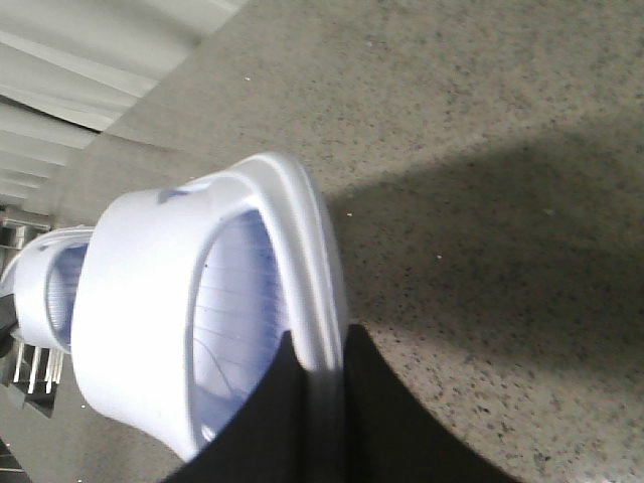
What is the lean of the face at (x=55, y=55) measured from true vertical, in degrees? Approx. 0°.
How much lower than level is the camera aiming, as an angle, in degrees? Approx. 38°.
